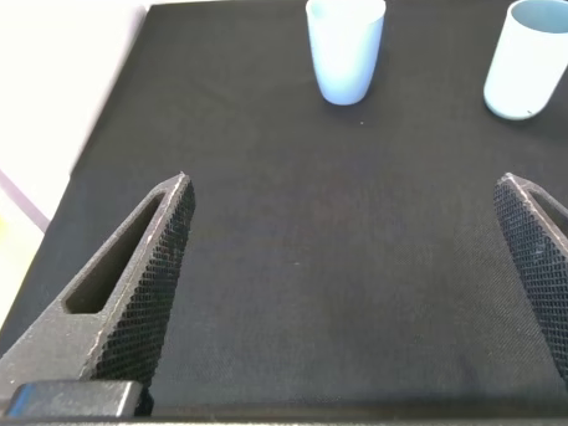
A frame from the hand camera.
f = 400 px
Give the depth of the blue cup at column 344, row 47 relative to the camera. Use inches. Around 15.3 in
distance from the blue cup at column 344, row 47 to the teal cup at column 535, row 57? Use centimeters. Around 17.5 cm
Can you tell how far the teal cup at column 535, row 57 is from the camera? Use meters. Around 0.351 m
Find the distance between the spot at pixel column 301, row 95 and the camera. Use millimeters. Around 480 mm
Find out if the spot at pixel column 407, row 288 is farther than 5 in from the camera Yep
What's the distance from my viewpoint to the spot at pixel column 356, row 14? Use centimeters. Around 42.5 cm
